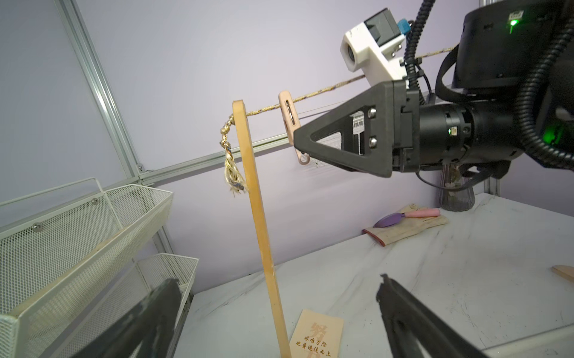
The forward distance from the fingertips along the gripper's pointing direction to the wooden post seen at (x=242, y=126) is 15.1 centimeters.
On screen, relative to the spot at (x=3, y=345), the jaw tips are higher.
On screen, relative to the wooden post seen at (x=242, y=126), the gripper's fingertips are lower.
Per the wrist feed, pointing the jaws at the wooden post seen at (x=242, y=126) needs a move up.
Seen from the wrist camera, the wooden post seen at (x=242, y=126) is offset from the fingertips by 4.3 centimeters left.
